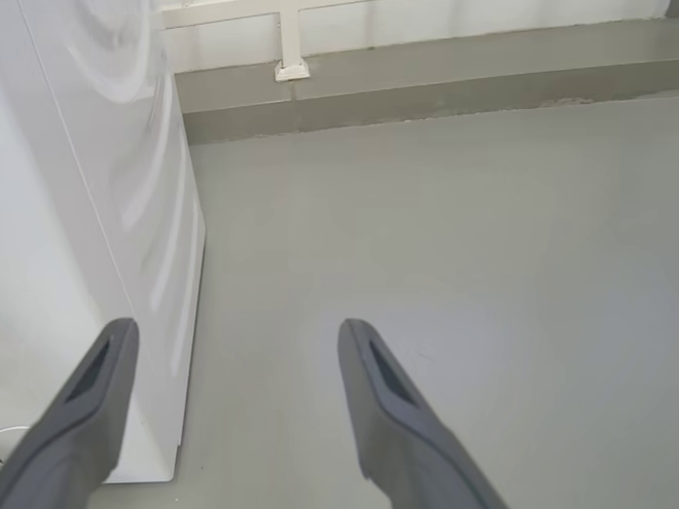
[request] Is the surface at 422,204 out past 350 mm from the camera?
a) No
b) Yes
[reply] b
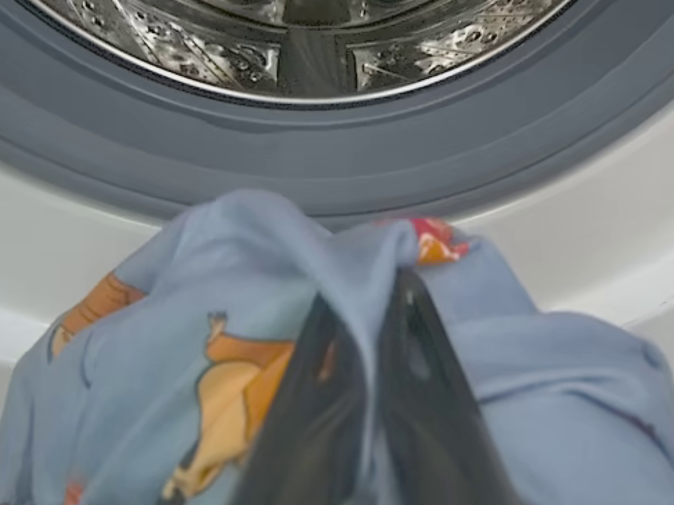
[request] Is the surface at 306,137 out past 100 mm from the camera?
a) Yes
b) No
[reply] a
